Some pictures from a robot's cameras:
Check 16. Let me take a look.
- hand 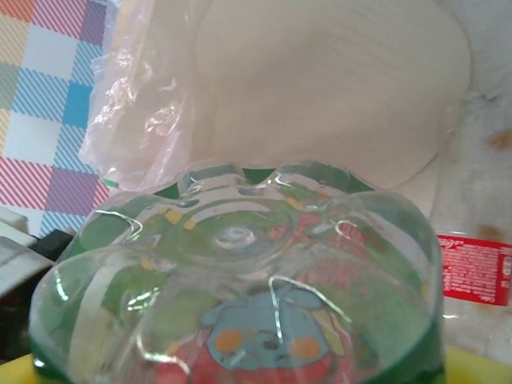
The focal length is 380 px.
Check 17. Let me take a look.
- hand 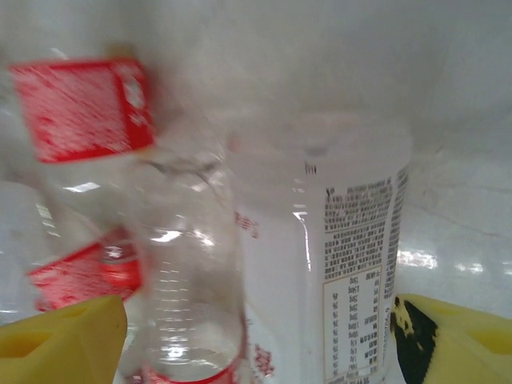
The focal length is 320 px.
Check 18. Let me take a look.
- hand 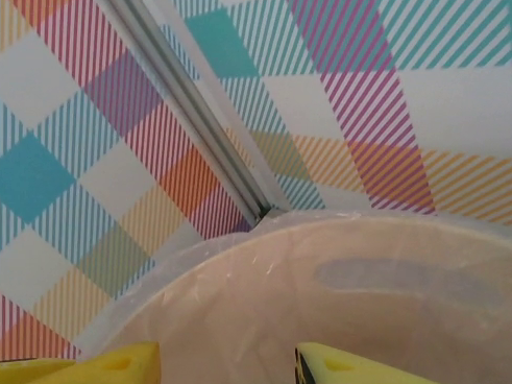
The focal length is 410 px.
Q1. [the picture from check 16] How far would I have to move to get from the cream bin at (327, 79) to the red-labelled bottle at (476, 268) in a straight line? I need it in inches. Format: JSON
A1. {"value_in": 6.9}

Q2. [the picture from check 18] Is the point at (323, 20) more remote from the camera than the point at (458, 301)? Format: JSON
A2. {"value": true}

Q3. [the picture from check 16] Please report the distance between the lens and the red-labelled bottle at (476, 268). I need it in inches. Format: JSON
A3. {"value_in": 10.9}

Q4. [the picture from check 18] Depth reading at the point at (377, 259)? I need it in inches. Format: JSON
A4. {"value_in": 8.1}

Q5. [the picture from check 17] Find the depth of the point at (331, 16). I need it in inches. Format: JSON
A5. {"value_in": 5.4}

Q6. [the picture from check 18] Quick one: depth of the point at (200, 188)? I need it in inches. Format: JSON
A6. {"value_in": 26.9}

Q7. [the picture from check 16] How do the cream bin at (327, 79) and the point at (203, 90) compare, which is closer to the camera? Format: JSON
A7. {"value": "point at (203, 90)"}

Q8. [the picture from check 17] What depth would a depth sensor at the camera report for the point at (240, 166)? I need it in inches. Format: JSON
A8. {"value_in": 4.1}

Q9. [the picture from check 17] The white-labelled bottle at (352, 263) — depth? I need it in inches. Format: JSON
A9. {"value_in": 4.3}

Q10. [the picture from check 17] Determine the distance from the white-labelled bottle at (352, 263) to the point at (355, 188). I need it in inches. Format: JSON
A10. {"value_in": 1.1}

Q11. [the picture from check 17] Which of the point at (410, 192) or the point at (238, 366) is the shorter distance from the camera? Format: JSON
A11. {"value": "point at (410, 192)"}

